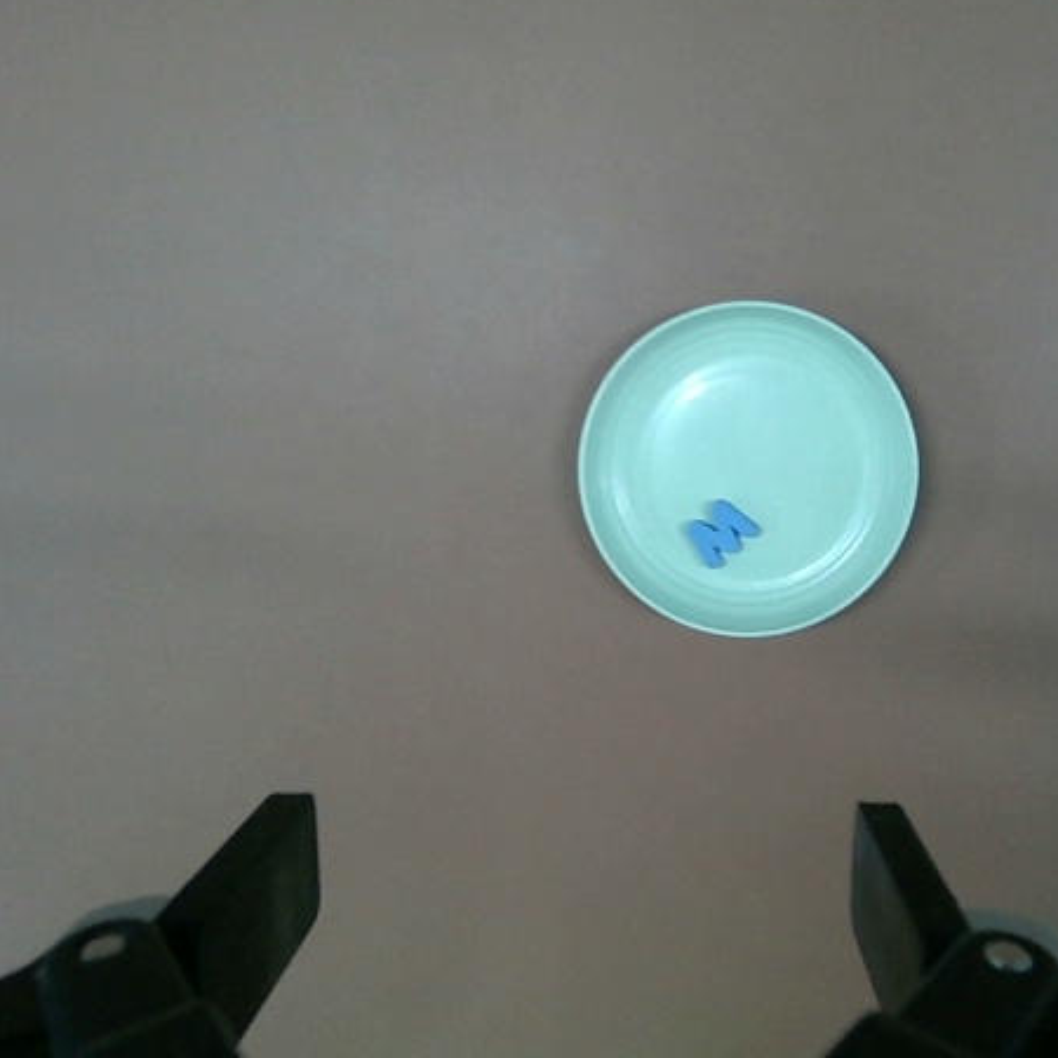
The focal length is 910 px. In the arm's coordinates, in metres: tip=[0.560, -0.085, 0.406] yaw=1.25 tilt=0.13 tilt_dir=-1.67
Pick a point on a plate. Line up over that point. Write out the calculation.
Plate: at (748, 457)
Where the gripper would land: (714, 527)
Offset right in the image ≈ 0.022 m
Offset up in the image ≈ 0.043 m
Image right, in the arm's axes = (cos(yaw), sin(yaw)) = (cos(1.25), sin(1.25)) = (0.315, 0.949)
Image up, in the arm's axes = (-sin(yaw), cos(yaw)) = (-0.949, 0.315)
Move = offset right × image right + offset up × image up = 0.022 × (0.315, 0.949) + 0.043 × (-0.949, 0.315) = (-0.034, 0.034) m
Target = tip + move = (0.560, -0.085) + (-0.034, 0.034) = (0.526, -0.051) m
Distance to move = √((-0.034)² + 0.034²) = 0.048 m
Lined up before moving (within 0.02 m)? 0.048 ≥ 0.02, so no
